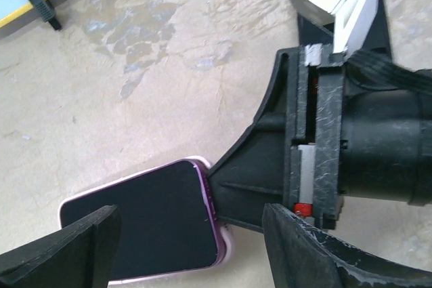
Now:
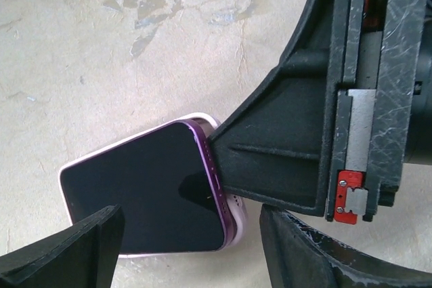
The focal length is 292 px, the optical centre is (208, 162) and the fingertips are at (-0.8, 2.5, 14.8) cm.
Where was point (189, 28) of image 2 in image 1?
[173, 72]
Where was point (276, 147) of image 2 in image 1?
[253, 185]
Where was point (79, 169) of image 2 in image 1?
[82, 202]
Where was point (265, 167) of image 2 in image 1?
[245, 200]
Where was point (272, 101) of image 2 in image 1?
[250, 149]
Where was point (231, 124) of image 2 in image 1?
[220, 166]
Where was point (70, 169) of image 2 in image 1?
[72, 202]
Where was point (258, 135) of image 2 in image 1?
[241, 175]
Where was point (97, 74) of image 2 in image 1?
[88, 114]
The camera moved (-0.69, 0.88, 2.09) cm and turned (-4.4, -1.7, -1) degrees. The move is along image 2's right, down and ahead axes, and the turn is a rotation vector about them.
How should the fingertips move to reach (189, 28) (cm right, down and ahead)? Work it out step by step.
In image 1: (173, 72)
Lens distortion: small
With the camera's turn undone = (173, 72) rotated by (4.4, 1.7, 1) degrees = (183, 47)
Parallax in y = 47 - 28 = 19 px
Pixels from centre = 47 - 162 = -115 px
Depth = (focal length * move down - pixels from centre * move ahead) / parallax = (292 * 0.88 - (-115) * 2.09) / 19 = (256.96 - (-240.35)) / 19 = 497.31 / 19 = 26.2 cm
Right of the camera = (x - centre x) * depth / focal length = (189 - 208) * 26.2 / 292 = -1.7 cm
Down from the camera = (y - centre y) * depth / focal length = (28 - 162) * 26.2 / 292 = -12.0 cm
From the fingertips = (right, down, depth) - fingertips = (-1.7, -12.0, 26.2) - (-0.8, 2.5, 14.8) = (-0.9, -14.5, 11.4) cm
Is that point where the fingertips would close? no
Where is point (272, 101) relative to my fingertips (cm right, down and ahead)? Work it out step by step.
In image 1: (250, 149)
Lens distortion: small
With the camera's turn undone = (250, 149) rotated by (4.4, 1.7, 1) degrees = (260, 127)
Parallax in y = 127 - 101 = 26 px
Pixels from centre = 127 - 162 = -35 px
Depth = (focal length * move down - pixels from centre * move ahead) / parallax = (292 * 0.88 - (-35) * 2.09) / 26 = (256.96 - (-73.15)) / 26 = 330.11 / 26 = 12.7 cm
Right of the camera = (x - centre x) * depth / focal length = (272 - 208) * 12.7 / 292 = 2.8 cm
Down from the camera = (y - centre y) * depth / focal length = (101 - 162) * 12.7 / 292 = -2.7 cm
From the fingertips = (right, down, depth) - fingertips = (2.8, -2.7, 12.7) - (-0.8, 2.5, 14.8) = (3.6, -5.2, -2.1) cm
Is that point where the fingertips would close? no
